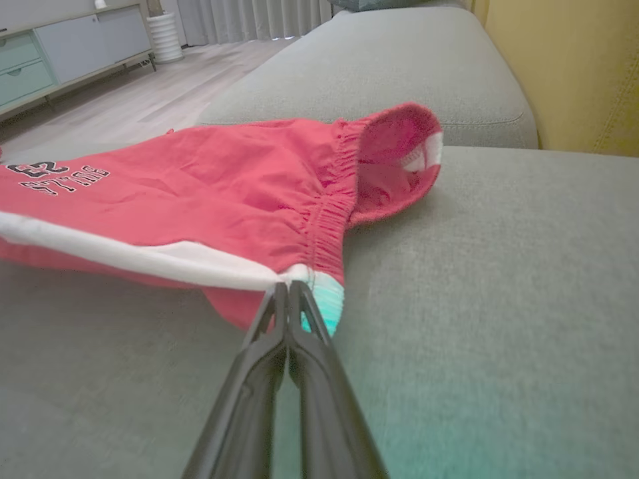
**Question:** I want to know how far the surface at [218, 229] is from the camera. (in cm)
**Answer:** 15.2

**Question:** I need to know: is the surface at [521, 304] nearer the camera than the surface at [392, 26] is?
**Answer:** Yes

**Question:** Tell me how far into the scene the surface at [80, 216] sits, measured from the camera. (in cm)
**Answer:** 16.0

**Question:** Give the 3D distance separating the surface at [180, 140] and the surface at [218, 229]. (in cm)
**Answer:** 13.7

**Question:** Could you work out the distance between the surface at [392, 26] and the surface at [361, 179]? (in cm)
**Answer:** 93.2

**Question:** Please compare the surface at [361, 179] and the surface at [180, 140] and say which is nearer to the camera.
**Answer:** surface at [361, 179]

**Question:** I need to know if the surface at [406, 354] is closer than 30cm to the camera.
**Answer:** Yes

